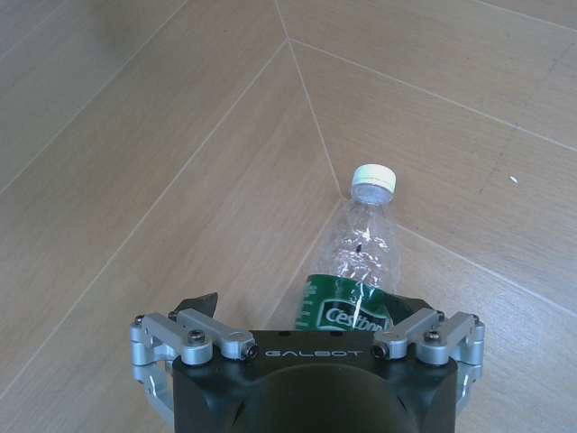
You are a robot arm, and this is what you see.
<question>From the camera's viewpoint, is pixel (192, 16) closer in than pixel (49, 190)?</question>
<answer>no</answer>
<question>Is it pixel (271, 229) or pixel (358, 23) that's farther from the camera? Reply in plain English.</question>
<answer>As for pixel (271, 229) and pixel (358, 23), the farther away is pixel (358, 23).</answer>
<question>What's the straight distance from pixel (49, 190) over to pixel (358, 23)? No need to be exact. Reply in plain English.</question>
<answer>Pixel (49, 190) and pixel (358, 23) sit about 14 in from each other.</answer>
